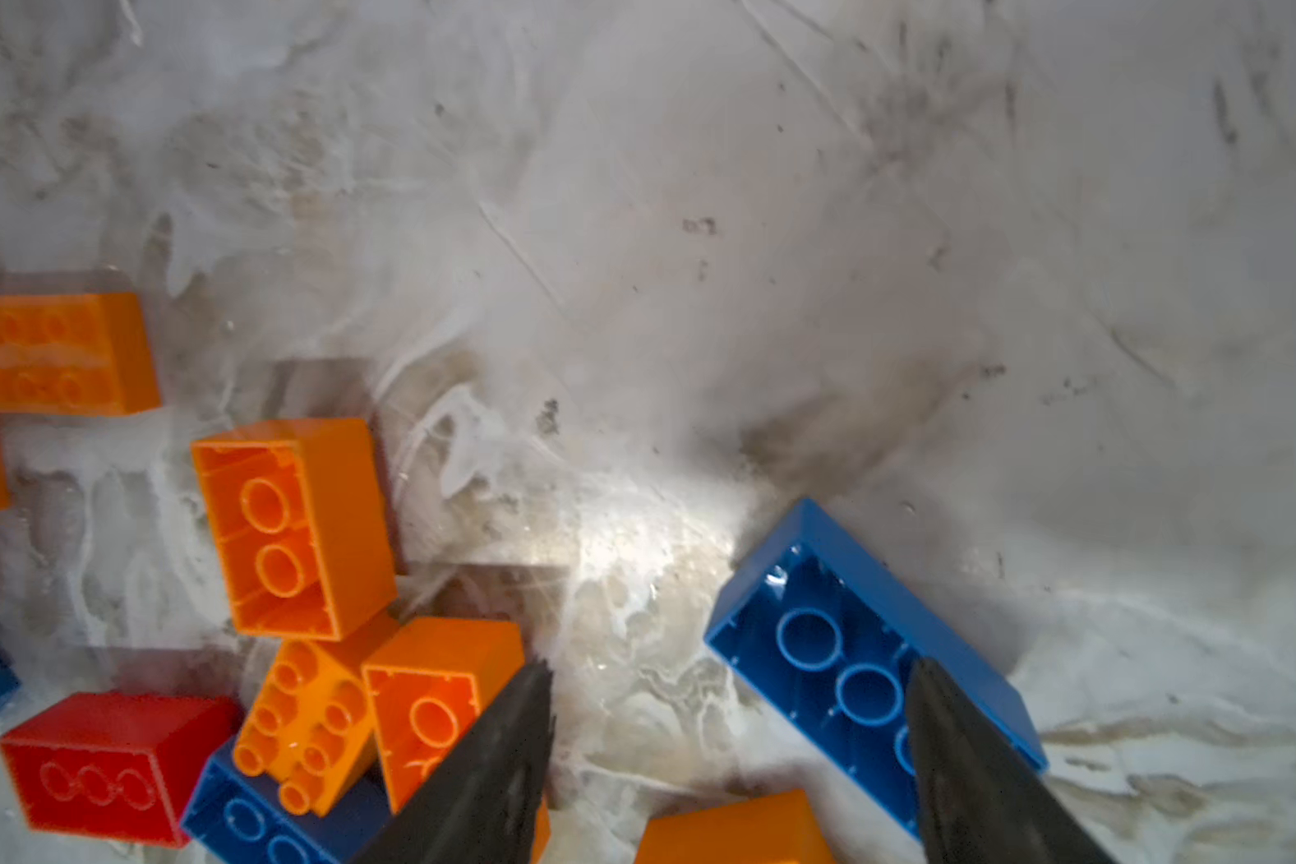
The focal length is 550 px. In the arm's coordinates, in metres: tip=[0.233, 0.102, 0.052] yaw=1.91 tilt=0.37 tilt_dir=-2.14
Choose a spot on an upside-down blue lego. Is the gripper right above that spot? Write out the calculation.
Upside-down blue lego: pixel (841, 649)
Where the gripper would land: (751, 607)
Gap right in the image ≈ 0.020 m
Gap up in the image ≈ -0.005 m
Image right, in the arm's axes = (cos(yaw), sin(yaw)) = (cos(1.91), sin(1.91)) = (-0.333, 0.943)
Image up, in the arm's axes = (-sin(yaw), cos(yaw)) = (-0.943, -0.333)
Move = gap right × image right + gap up × image up = 0.020 × (-0.333, 0.943) + (-0.005) × (-0.943, -0.333) = (-0.002, 0.021) m
New position = tip + move = (0.233, 0.102) + (-0.002, 0.021) = (0.231, 0.123) m
Length of the move = √((-0.002)² + 0.021²) = 0.021 m
Lined up (within 0.02 m)? 0.021 ≥ 0.02, so no
